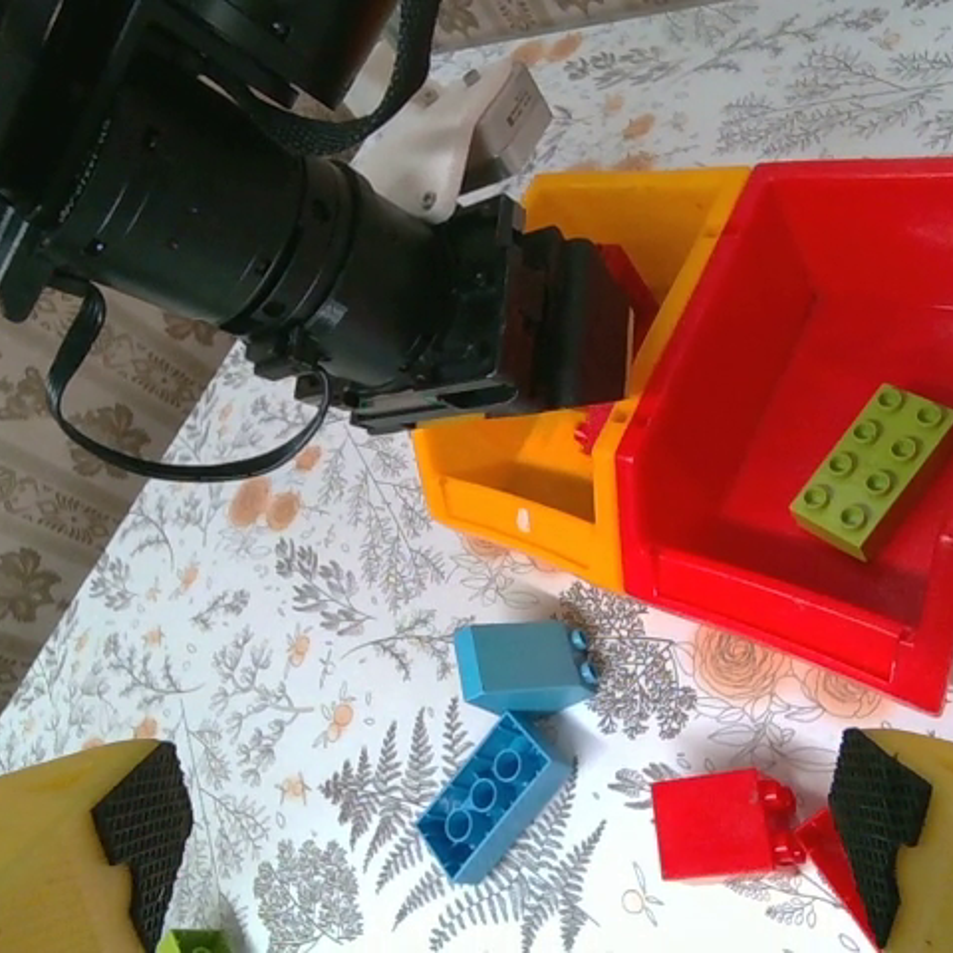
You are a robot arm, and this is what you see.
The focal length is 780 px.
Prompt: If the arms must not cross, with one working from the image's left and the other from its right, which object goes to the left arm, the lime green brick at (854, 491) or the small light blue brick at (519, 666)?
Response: The small light blue brick.

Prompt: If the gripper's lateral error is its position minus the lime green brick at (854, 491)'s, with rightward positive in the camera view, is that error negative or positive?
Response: Negative.

